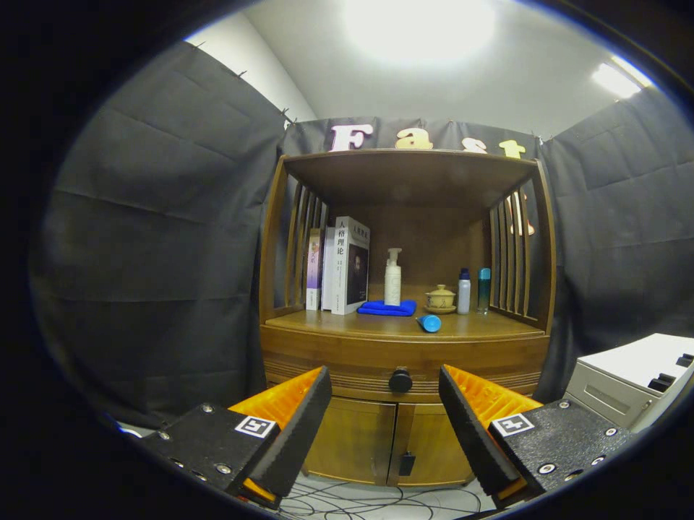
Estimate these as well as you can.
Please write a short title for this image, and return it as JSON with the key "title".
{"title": "Robot Gripper Facing a Wooden Cabinet"}
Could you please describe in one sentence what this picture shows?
A wide-angle view shows two black and orange gripper fingers in front of a wooden cabinet holding books, bottles, a blue cloth and a small lidded pot, with dark curtains around it.
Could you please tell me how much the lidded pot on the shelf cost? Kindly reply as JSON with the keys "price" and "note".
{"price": null, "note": "The photo doesn't show what the lidded pot cost, so I can't tell."}
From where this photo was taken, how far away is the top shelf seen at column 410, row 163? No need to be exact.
441 mm.
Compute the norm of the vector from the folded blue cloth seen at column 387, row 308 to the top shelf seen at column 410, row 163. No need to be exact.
390 mm.
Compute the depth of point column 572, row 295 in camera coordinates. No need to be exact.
785 mm.
